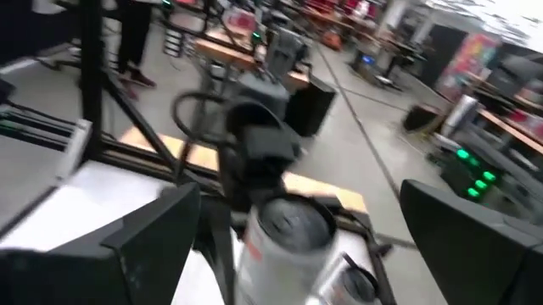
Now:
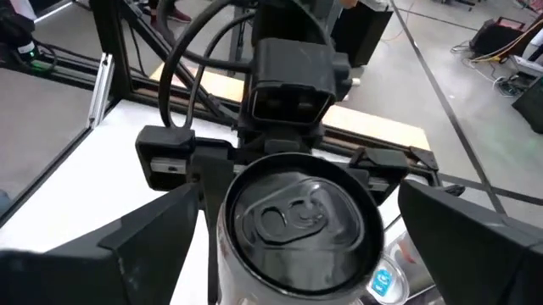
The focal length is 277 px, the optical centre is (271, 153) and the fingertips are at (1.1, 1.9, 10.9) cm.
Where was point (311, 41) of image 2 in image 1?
[272, 124]
